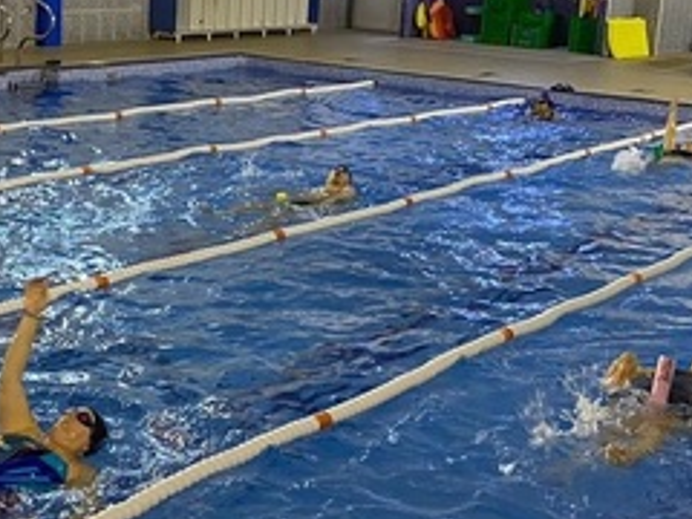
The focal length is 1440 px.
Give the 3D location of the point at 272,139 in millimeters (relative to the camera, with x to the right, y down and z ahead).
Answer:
(-687, -1108, 13349)

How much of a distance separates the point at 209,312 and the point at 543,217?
394cm

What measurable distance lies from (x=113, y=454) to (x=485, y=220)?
5.52m

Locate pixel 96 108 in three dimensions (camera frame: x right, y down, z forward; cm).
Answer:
(-258, -157, 1471)

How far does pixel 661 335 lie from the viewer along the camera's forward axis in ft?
25.6

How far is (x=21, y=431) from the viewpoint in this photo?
16.5 ft

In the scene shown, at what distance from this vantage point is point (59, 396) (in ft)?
20.2

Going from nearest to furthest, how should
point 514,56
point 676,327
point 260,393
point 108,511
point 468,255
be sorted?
1. point 108,511
2. point 260,393
3. point 676,327
4. point 468,255
5. point 514,56

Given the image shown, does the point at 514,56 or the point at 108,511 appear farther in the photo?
the point at 514,56

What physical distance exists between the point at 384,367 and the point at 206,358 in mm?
857

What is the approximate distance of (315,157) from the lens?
12787 mm

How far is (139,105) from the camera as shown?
49.6ft

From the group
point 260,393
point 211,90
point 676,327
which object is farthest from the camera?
point 211,90

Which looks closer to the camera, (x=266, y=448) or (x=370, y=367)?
(x=266, y=448)

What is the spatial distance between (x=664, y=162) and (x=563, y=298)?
500 centimetres

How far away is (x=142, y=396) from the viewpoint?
20.4ft

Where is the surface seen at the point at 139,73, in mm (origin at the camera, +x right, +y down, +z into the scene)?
(-2510, -2265, 17393)

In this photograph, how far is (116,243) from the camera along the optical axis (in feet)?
29.3

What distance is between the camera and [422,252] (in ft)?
30.8

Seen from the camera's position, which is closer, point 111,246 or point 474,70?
point 111,246

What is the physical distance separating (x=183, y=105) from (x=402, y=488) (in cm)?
1007

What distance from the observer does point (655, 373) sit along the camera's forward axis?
620 cm

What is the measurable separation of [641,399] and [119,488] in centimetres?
235
